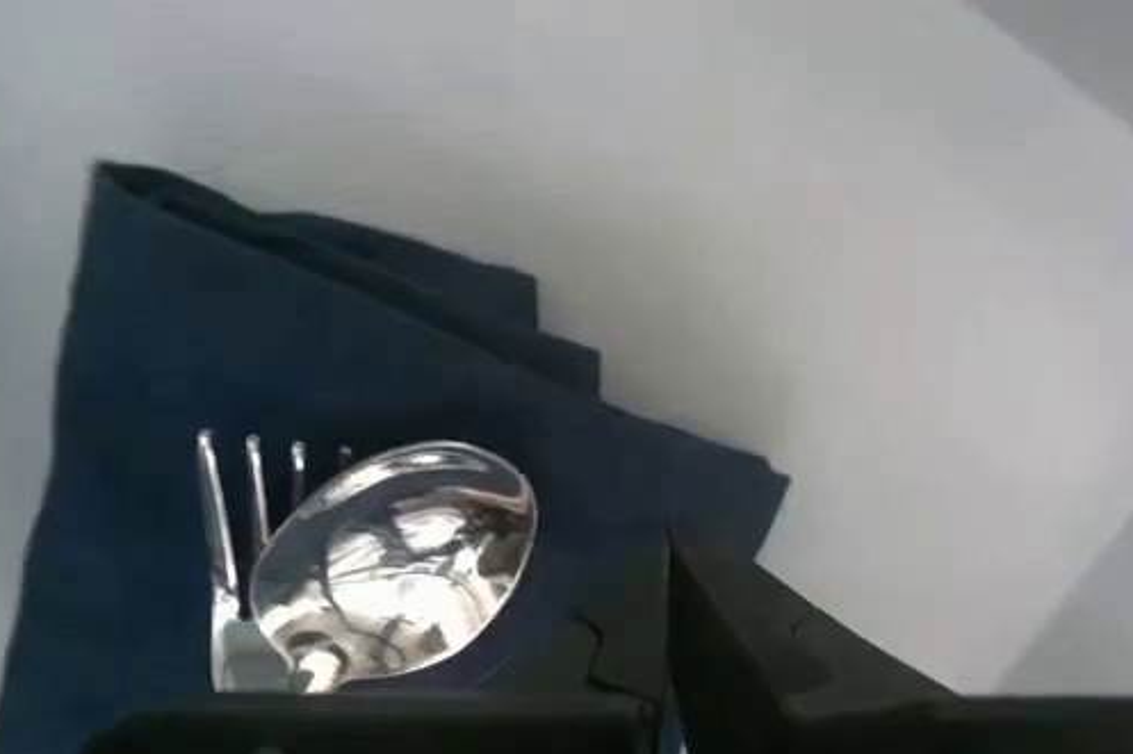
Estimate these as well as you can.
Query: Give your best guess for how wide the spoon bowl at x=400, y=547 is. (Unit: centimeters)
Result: 4.8 cm
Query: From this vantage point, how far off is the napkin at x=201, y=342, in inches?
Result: 4.6 in
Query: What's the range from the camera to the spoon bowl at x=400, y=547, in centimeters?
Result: 11.9 cm
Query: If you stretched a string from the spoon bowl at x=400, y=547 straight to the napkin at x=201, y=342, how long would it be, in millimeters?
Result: 45 mm
